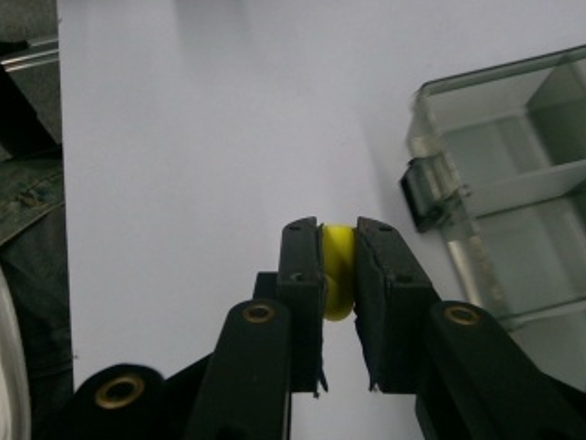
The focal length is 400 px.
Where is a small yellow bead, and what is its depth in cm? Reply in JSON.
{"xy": [337, 272], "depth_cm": 9.0}
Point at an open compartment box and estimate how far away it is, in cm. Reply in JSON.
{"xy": [550, 175], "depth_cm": 15.0}
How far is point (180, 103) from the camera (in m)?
0.220
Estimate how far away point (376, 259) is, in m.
0.078
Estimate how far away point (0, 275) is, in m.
0.297
